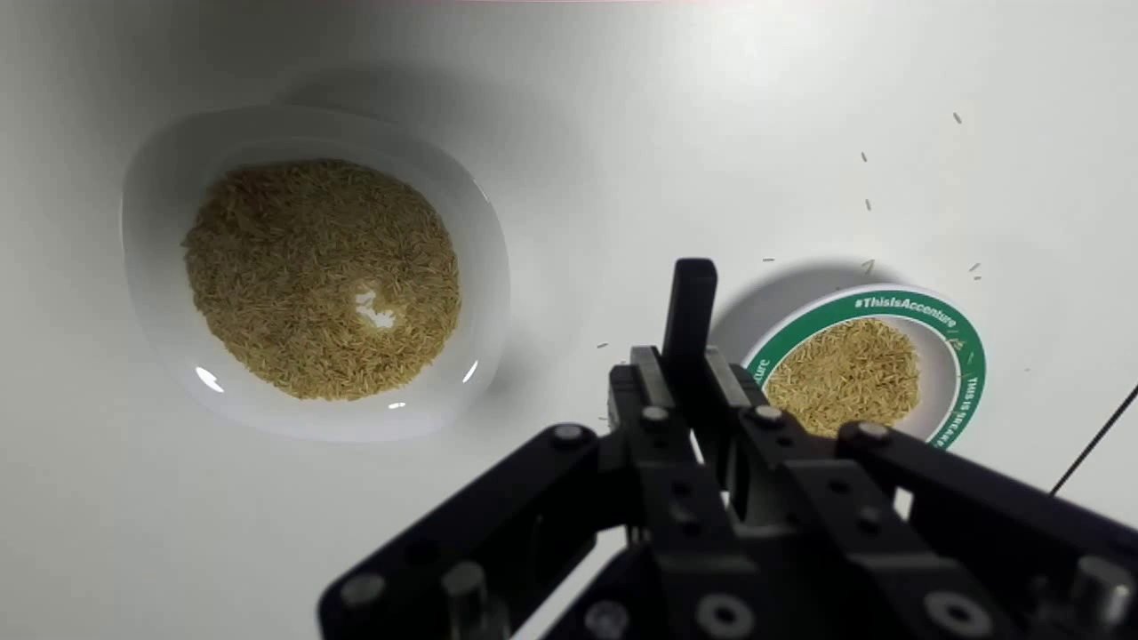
Question: How wide is the white bowl near (219, 140) from the gripper's point of view?
a) 107 millimetres
b) 444 millimetres
c) 218 millimetres
Answer: c

Question: Please report the distance between the lens and the white bowl near (219, 140).
a) 1286 millimetres
b) 339 millimetres
c) 660 millimetres
Answer: b

